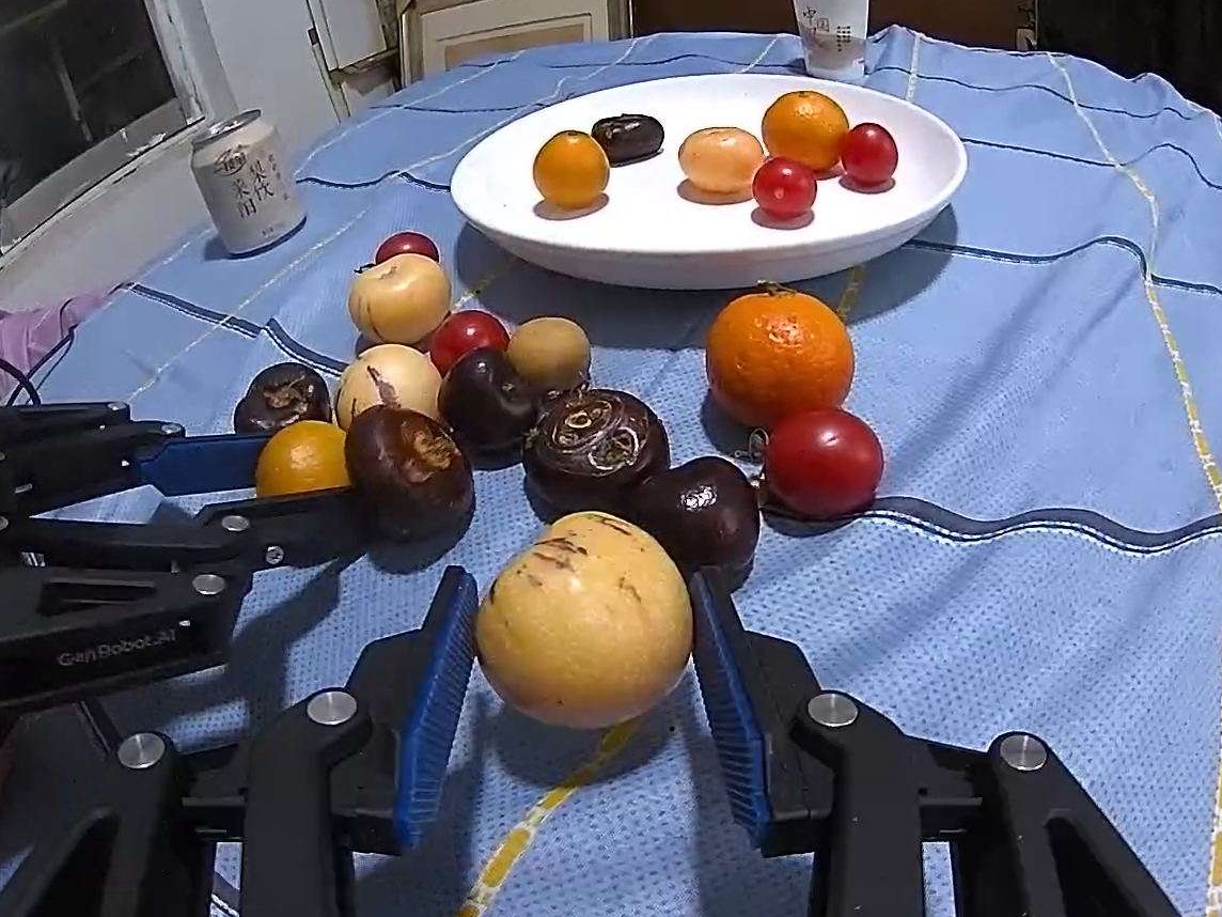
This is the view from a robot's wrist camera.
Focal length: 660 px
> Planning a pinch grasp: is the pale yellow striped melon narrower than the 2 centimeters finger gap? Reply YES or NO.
NO
